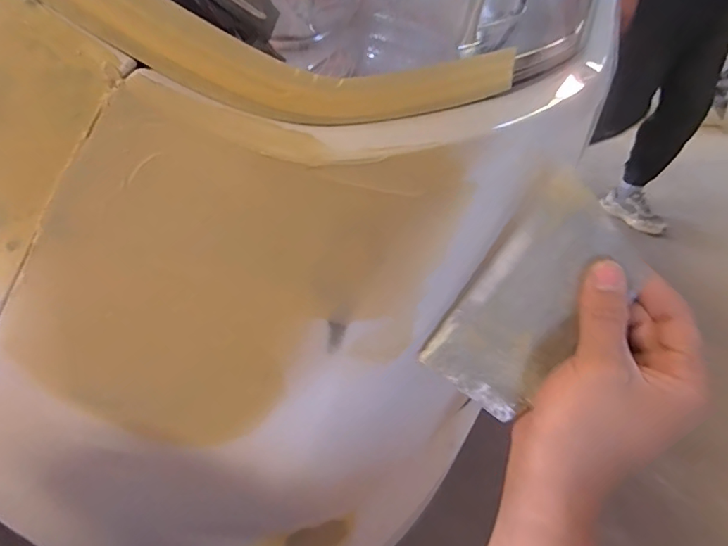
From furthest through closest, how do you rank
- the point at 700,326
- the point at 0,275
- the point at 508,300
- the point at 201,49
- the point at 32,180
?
1. the point at 700,326
2. the point at 508,300
3. the point at 0,275
4. the point at 32,180
5. the point at 201,49

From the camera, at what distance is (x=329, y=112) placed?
8.02 inches

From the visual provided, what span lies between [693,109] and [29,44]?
2.059m

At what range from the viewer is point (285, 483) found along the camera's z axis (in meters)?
0.348

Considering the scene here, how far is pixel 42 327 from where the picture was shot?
250 millimetres

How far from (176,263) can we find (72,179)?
5.3 centimetres

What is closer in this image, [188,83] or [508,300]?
[188,83]

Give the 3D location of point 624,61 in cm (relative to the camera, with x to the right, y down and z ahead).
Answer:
(88.7, -71.9, 163.8)

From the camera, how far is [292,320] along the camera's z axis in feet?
0.800

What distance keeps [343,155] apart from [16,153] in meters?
0.132

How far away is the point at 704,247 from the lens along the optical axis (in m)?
1.794

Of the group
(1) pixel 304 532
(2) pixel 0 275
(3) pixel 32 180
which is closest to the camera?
(3) pixel 32 180

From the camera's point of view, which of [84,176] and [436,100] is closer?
[84,176]

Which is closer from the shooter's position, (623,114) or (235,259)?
(235,259)

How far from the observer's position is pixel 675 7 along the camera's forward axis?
150.7 centimetres

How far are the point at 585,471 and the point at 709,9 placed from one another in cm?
181.8

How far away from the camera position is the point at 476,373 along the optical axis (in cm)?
30.0

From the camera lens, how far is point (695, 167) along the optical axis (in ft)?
7.219

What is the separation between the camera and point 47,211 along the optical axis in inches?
8.12

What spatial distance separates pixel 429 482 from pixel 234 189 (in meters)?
0.496

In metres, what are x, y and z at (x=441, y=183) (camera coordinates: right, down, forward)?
(0.038, -0.043, 0.235)

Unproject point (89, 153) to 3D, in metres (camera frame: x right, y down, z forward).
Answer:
(-0.108, -0.047, 0.190)

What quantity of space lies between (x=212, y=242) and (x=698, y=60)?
1940mm
